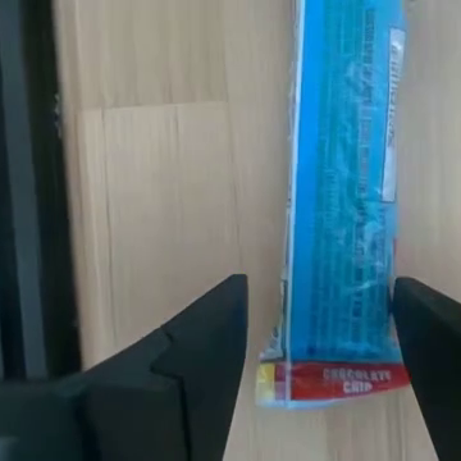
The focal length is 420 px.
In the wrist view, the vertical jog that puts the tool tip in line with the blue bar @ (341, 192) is 2.8 cm up.
